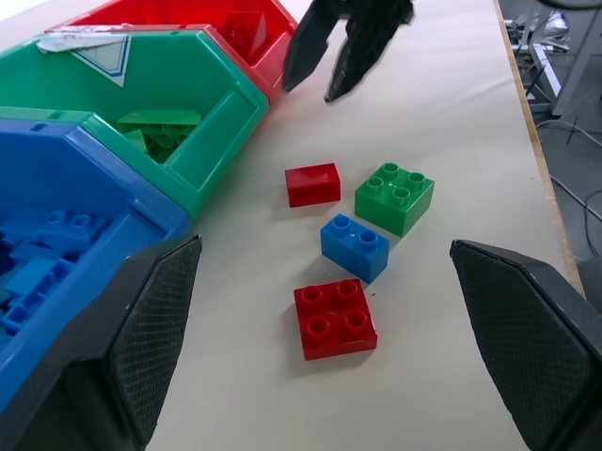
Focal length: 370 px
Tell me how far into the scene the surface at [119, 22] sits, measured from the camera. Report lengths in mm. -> It's about 346mm away.
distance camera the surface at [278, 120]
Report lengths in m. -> Around 0.309m.
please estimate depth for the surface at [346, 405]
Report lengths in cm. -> Roughly 14.7cm from the viewpoint.
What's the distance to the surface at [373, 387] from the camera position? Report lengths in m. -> 0.150m.
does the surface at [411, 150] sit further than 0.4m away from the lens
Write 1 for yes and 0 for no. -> 0
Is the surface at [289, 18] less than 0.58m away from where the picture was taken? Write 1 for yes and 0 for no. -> 1
